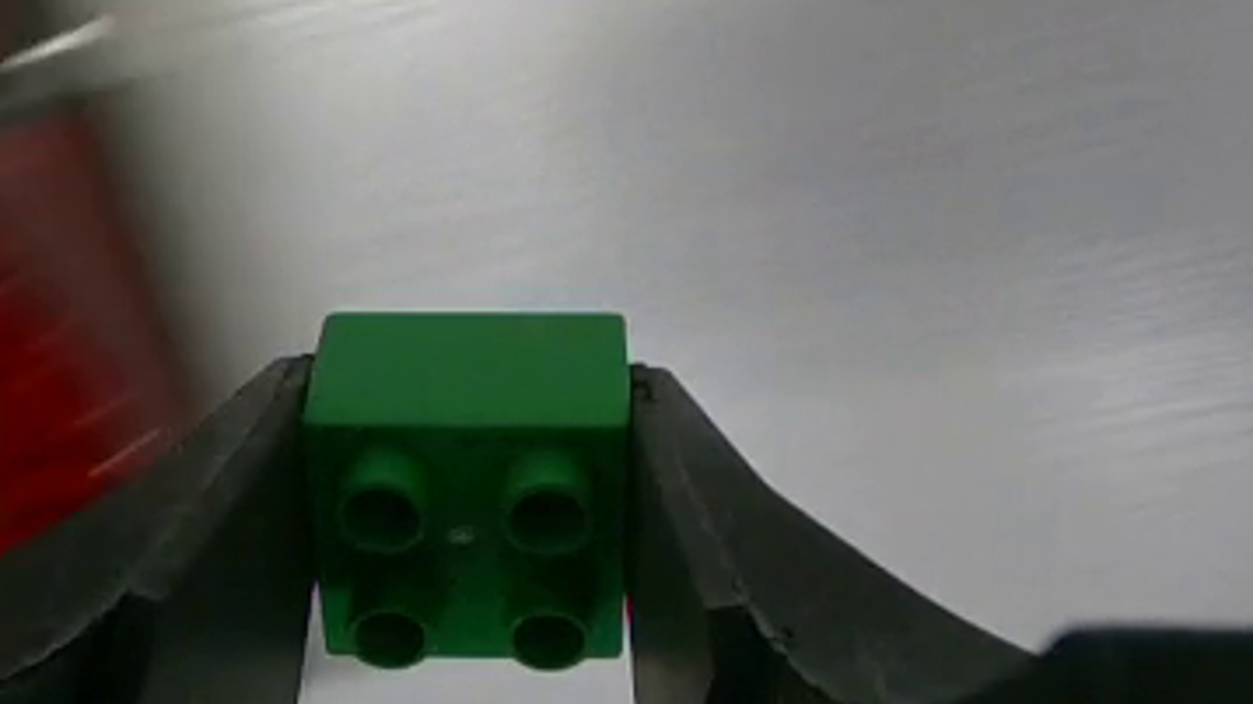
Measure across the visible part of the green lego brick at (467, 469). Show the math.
Physical size ≈ 3.5 cm
Edge pixels: (467, 313), (467, 656)
Size in the image = 656 - 313 = 343 px
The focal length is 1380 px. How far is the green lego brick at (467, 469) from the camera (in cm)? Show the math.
Distance = focal length * physical size / size in the image = 1380 * 3.5 / 343 = 14.1 cm
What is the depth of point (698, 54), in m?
0.230
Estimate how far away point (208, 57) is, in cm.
24.2
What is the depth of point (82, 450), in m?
0.239
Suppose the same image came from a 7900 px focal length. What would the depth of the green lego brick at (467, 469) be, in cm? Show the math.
Distance = focal length * physical size / size in the image = 7900 * 3.5 / 343 = 80.6 cm
